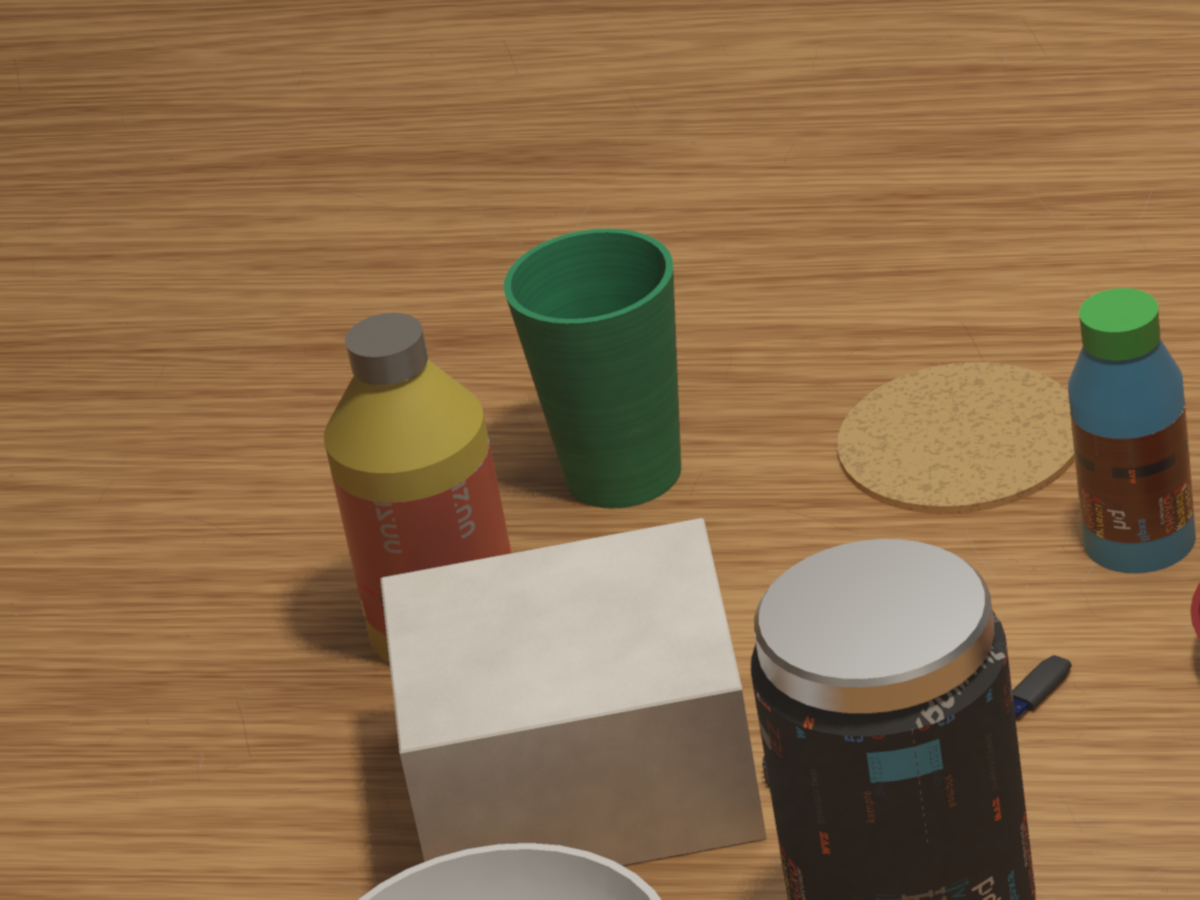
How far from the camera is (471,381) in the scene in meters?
1.777

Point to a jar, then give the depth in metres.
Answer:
[890,728], 1.348 metres

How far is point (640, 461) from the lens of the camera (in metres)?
1.668

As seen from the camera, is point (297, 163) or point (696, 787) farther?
point (297, 163)

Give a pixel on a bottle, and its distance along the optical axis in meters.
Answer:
[1130,437], 1.558 meters

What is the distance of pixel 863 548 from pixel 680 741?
0.116 m

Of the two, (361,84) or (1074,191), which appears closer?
(1074,191)

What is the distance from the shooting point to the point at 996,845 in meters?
1.394

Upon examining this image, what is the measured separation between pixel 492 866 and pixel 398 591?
13.8 cm

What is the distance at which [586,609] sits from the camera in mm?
1509

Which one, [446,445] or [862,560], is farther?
[446,445]

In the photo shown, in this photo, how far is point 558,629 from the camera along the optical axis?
1.502 meters

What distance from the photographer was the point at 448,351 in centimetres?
179.9

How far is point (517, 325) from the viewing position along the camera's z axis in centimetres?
164.2

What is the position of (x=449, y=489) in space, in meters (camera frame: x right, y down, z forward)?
(-0.058, 0.015, 1.566)

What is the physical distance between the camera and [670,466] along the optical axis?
1.682m

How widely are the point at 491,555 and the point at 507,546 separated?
1.6cm

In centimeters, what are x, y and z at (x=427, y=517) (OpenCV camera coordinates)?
(-6.6, 2.6, 156.9)

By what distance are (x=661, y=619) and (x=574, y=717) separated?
6.1cm
